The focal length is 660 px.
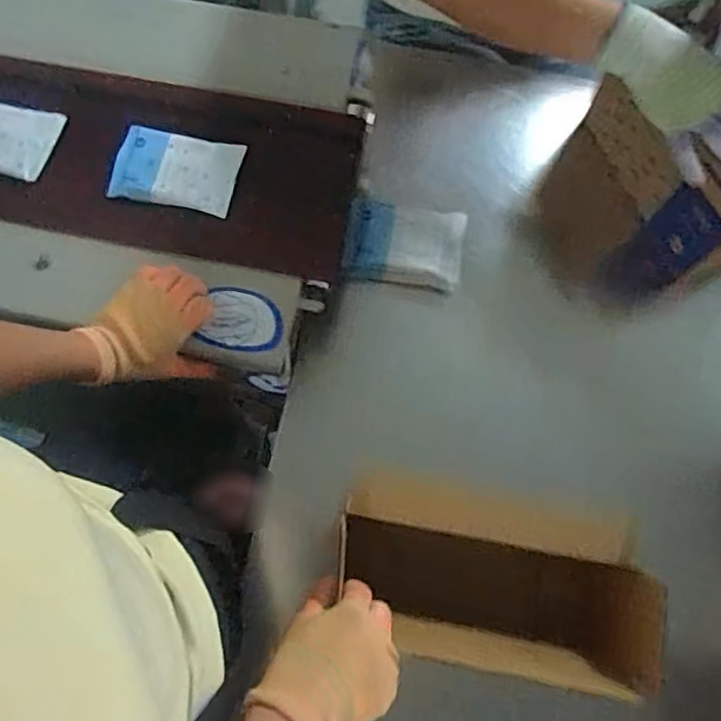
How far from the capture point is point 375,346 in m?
0.845

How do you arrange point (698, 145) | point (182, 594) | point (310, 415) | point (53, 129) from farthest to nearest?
point (310, 415), point (53, 129), point (698, 145), point (182, 594)

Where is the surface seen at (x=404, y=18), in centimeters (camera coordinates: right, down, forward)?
(6.1, -47.5, 90.5)

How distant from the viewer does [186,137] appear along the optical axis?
2.282 feet

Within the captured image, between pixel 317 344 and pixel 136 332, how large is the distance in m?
0.232

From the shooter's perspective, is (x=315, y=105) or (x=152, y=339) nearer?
(x=152, y=339)

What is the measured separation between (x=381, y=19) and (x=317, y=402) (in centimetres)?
54.8

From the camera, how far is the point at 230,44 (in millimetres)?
751

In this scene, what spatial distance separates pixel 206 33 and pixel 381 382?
471mm

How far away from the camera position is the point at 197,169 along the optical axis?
686 mm

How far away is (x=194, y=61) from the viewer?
2.455ft

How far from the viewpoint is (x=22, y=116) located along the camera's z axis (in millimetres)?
692

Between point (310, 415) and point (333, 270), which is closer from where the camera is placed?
point (333, 270)

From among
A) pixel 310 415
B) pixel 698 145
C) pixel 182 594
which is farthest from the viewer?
pixel 310 415

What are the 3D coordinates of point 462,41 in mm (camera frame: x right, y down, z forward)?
(135, -425, 874)

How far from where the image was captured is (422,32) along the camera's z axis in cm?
89.9

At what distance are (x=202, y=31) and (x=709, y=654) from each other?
3.876 feet

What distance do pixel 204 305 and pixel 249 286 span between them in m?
0.056

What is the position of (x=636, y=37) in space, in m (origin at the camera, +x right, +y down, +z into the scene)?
(0.253, -0.298, 0.612)

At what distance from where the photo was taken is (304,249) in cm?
74.6

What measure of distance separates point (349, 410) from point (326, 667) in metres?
0.416

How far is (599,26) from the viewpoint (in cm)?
61.6

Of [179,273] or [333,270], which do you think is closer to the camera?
[179,273]
